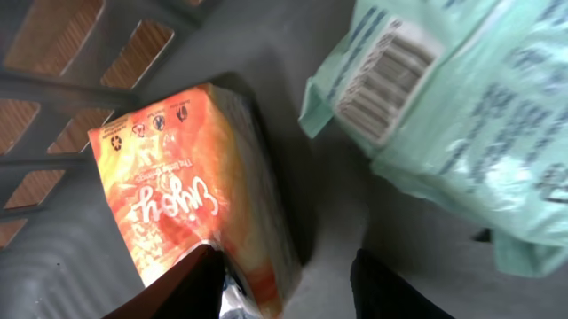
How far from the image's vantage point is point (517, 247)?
0.077 metres

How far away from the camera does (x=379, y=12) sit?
0.242 feet

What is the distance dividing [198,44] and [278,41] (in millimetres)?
29

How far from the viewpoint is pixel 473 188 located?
0.243ft

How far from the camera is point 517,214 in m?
0.069

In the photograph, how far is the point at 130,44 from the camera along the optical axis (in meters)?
0.092

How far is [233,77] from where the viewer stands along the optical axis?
10.7 centimetres

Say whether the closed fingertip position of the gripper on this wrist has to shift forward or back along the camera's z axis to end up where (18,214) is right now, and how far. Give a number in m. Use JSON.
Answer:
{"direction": "forward", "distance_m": 0.027}

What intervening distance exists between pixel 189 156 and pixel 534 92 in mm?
89

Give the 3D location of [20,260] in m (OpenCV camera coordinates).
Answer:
(-0.141, 0.054, 0.153)

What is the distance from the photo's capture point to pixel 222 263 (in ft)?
0.288

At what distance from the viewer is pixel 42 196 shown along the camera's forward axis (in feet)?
0.399

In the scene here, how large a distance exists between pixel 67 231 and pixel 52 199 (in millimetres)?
26

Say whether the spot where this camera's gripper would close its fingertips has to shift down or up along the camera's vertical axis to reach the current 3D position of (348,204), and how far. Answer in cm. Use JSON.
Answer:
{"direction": "up", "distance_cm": 1.8}

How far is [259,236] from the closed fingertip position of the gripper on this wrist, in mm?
15

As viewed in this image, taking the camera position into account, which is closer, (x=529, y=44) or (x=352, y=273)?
(x=529, y=44)

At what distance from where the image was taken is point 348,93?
80 millimetres

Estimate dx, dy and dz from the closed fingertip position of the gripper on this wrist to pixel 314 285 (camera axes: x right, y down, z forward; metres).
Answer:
(0.012, 0.015, 0.017)

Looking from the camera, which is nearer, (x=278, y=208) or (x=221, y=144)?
(x=221, y=144)

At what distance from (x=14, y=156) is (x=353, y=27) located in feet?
0.384

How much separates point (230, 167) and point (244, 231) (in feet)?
0.063

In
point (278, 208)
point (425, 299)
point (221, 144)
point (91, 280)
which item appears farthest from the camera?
point (91, 280)

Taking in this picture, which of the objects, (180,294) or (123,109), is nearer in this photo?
(180,294)

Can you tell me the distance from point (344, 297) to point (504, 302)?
52 millimetres

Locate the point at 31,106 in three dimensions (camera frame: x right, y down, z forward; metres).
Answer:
(-0.079, -0.017, 0.089)

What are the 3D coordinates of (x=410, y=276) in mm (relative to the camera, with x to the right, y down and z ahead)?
(44, 41, 101)

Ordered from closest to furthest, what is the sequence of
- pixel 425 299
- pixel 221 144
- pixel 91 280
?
pixel 425 299, pixel 221 144, pixel 91 280
